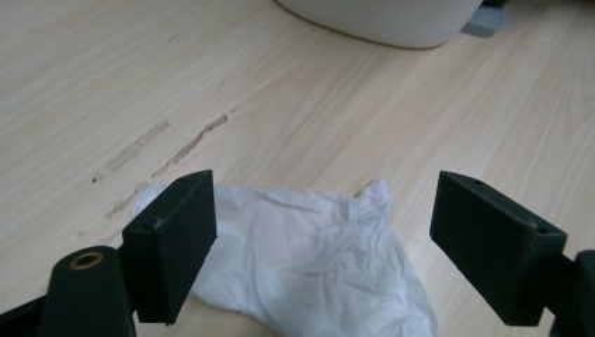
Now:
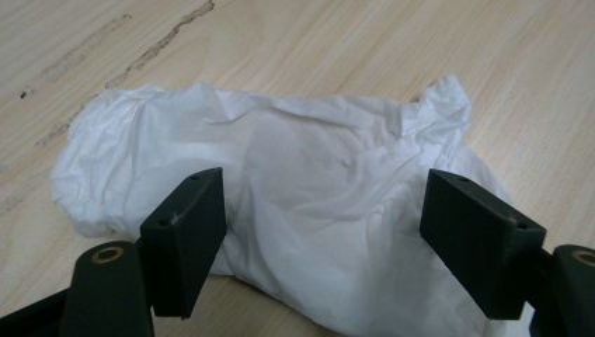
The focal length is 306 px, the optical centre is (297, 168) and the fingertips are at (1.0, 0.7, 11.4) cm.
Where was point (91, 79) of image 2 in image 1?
[142, 170]
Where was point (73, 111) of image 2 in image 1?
[129, 193]
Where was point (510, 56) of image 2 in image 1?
[422, 164]
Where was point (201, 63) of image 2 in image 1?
[218, 161]
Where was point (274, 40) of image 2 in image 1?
[268, 146]
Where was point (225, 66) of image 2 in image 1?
[234, 164]
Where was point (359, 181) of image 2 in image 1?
[321, 249]
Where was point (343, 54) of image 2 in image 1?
[313, 158]
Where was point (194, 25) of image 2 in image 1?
[213, 133]
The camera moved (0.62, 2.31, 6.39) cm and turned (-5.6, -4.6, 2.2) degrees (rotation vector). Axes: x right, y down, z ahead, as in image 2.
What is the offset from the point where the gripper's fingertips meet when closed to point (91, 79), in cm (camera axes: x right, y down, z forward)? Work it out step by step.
In image 1: (142, 170)
Lens distortion: small
Corrected for the turn = (142, 170) rotated by (5.6, 4.6, -2.2) degrees = (171, 146)
Shift in x = 171 - 91 = 80 px
Pixels from centre = 171 - 297 = -126 px
Depth = (focal length · move right - pixels from centre · move ahead) / shift = (306 · 0.62 - (-126) · 6.39) / 80 = (189.72 - (-805.14)) / 80 = 994.86 / 80 = 12.4 cm
Right of the camera = (x - centre x) · depth / focal length = (91 - 297) · 12.4 / 306 = -8.3 cm
Down from the camera = (y - centre y) · depth / focal length = (79 - 168) · 12.4 / 306 = -3.6 cm
From the fingertips = (right, down, depth) - fingertips = (-8.3, -3.6, 12.4) - (1.0, 0.7, 11.4) = (-9.3, -4.3, 1.0) cm
If I closed now, would that point be between the fingertips? no
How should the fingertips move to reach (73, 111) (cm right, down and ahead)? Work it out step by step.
In image 1: (129, 193)
Lens distortion: small
Corrected for the turn = (129, 193) rotated by (5.6, 4.6, -2.2) degrees = (161, 168)
Shift in x = 161 - 73 = 88 px
Pixels from centre = 161 - 297 = -136 px
Depth = (focal length · move right - pixels from centre · move ahead) / shift = (306 · 0.62 - (-136) · 6.39) / 88 = (189.72 - (-869.04)) / 88 = 1058.76 / 88 = 12.0 cm
Right of the camera = (x - centre x) · depth / focal length = (73 - 297) · 12.0 / 306 = -8.8 cm
Down from the camera = (y - centre y) · depth / focal length = (111 - 168) · 12.0 / 306 = -2.2 cm
From the fingertips = (right, down, depth) - fingertips = (-8.8, -2.2, 12.0) - (1.0, 0.7, 11.4) = (-9.8, -2.9, 0.6) cm
If I closed now, would that point be between the fingertips? no
